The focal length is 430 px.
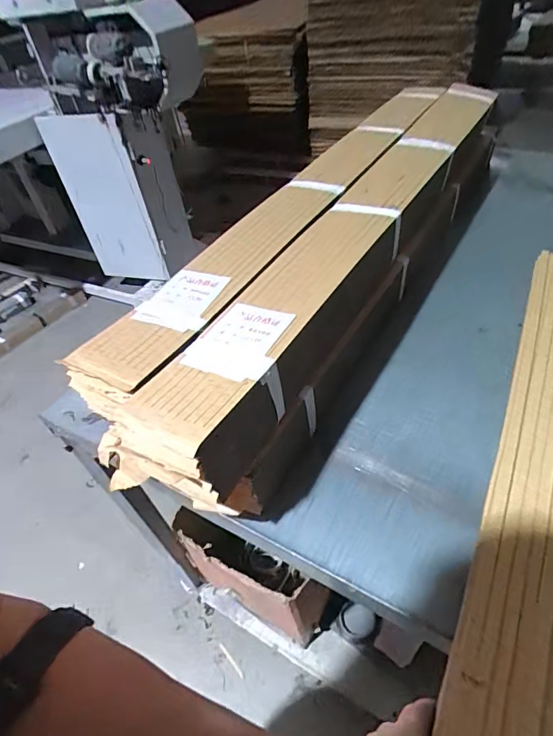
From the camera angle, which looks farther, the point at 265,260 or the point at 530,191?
the point at 530,191

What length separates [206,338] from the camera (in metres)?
0.452

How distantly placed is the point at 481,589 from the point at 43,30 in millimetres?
1980

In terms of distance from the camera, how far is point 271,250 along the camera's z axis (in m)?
0.563

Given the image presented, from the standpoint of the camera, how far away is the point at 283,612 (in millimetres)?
1015

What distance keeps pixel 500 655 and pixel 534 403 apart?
0.247 meters

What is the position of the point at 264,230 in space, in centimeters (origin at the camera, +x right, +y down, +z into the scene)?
(-1.6, -19.4, 60.5)

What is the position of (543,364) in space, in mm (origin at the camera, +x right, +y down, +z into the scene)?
(299, -4, 481)

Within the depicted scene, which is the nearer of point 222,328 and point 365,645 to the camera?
point 222,328

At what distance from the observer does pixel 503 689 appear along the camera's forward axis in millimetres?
281

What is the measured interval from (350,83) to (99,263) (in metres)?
1.612

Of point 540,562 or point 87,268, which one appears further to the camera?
point 87,268

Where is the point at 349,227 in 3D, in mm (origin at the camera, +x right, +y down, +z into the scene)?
(98, -189, 576)

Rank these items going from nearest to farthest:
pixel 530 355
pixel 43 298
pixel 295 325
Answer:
pixel 295 325, pixel 530 355, pixel 43 298

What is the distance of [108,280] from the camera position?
7.628 ft

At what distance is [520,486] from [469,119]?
0.819 metres

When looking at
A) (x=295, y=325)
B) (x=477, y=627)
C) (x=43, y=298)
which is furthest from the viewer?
(x=43, y=298)

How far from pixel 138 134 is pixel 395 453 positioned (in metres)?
1.598

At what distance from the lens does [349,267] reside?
1.656 feet

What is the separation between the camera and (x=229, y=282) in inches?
20.76

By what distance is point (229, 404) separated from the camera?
1.220 ft

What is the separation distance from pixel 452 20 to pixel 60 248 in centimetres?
221.2

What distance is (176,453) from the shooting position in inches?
14.07
